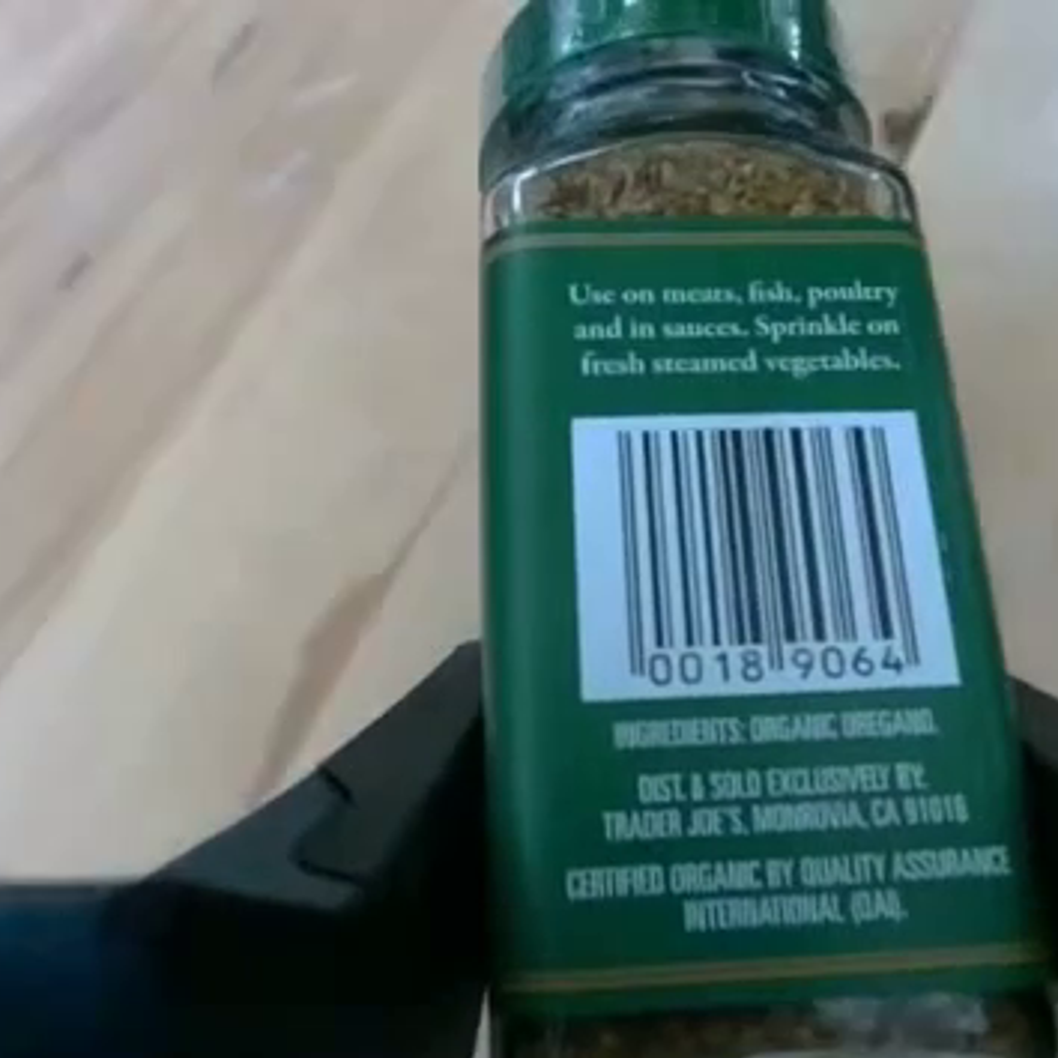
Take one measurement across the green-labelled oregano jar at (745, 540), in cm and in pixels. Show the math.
Physical size ≈ 4.1 cm
Edge pixels: (486, 552), (975, 530)
Size in pixels = √((975 − 486)² + (552 − 530)²) = 489 px
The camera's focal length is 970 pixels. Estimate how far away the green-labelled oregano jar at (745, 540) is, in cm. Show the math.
Depth = focal length × physical size / size in pixels = 970 × 4.1 / 489 = 8.1 cm
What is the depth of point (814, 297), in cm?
8.5
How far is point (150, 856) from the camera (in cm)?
13.5
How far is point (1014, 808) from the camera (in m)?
0.073
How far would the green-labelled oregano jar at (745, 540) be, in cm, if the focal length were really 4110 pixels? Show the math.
Depth = focal length × physical size / size in pixels = 4110 × 4.1 / 489 = 34.5 cm
